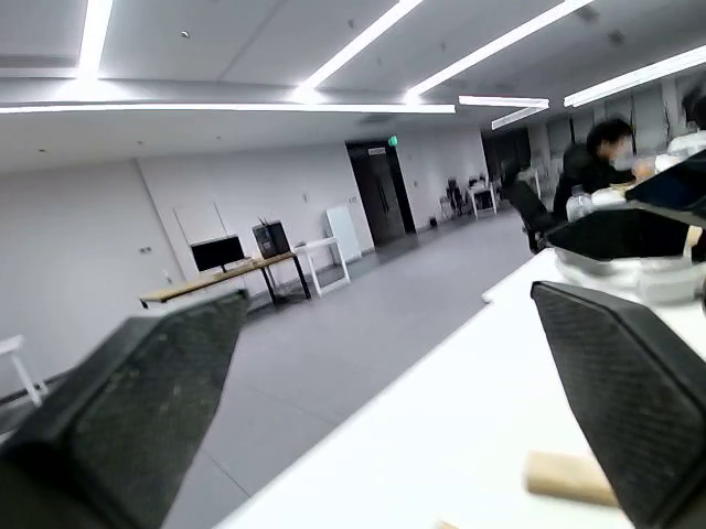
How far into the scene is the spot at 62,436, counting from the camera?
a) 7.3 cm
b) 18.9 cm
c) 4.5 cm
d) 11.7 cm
c
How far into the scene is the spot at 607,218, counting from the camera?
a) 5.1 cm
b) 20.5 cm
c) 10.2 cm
b
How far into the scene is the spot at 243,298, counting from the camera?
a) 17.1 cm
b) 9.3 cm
b
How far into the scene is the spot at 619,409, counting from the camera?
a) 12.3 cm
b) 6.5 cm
b
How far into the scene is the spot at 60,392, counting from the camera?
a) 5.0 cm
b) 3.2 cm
a
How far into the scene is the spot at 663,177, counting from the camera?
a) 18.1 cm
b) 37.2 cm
a
